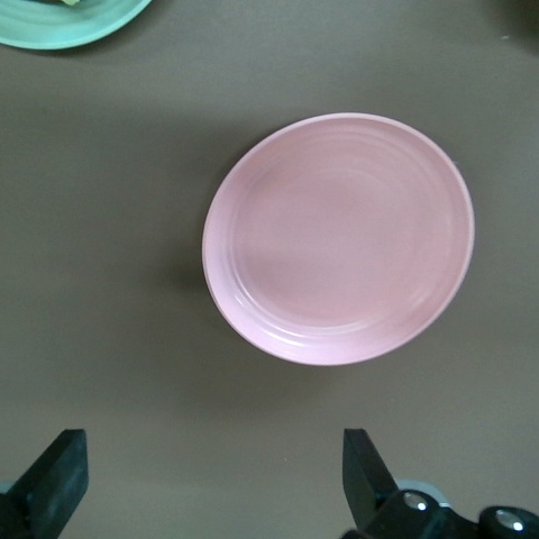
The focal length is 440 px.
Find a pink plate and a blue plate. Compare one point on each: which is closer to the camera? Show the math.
Pink plate: at (338, 235), depth ≈ 33.9 cm
Blue plate: at (17, 23), depth ≈ 26.7 cm
Comparison: 26.7 < 33.9
Answer: blue plate
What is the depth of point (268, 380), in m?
0.398
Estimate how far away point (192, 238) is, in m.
0.341
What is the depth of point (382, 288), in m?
0.355
